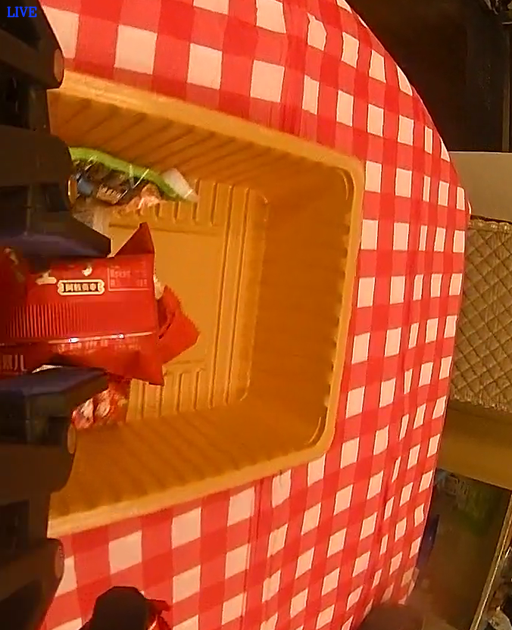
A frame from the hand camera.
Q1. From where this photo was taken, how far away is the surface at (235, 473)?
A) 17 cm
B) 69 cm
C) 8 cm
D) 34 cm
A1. D

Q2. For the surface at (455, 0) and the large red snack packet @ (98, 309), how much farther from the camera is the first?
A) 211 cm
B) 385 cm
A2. A

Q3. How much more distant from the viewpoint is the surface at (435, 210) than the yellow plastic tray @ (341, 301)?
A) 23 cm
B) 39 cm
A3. A

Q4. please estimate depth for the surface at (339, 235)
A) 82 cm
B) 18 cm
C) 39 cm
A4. C

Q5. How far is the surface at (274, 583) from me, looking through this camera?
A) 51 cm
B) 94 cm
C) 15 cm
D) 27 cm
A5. A

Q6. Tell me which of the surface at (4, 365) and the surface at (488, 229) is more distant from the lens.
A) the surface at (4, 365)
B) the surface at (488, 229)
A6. B

